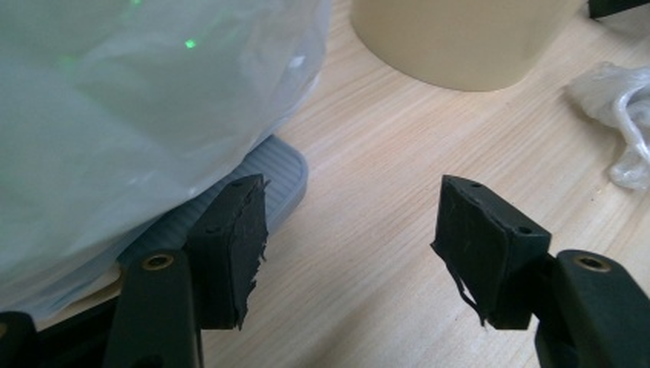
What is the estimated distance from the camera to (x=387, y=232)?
148mm

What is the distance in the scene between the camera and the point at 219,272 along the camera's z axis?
65 mm

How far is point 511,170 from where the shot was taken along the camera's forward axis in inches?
7.09

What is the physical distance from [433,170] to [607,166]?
0.369ft

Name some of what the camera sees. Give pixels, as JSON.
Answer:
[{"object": "clear plastic bag", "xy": [138, 100]}]

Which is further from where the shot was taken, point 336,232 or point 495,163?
point 495,163

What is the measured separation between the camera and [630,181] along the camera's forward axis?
182 mm

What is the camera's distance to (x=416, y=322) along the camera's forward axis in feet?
0.420

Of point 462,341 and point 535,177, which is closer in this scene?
point 462,341

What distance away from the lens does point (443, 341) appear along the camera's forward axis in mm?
125

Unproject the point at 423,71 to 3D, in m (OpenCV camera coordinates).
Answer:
(0.061, -0.069, 0.202)

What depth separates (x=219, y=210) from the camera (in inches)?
2.89

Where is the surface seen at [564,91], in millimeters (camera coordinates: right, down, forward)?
(168, -64, 229)

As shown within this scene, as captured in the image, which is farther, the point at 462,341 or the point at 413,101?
the point at 413,101

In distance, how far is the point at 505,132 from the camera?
0.196m

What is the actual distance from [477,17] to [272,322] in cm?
17.9

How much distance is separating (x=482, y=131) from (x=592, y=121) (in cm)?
8.5

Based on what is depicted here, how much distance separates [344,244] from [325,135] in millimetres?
60
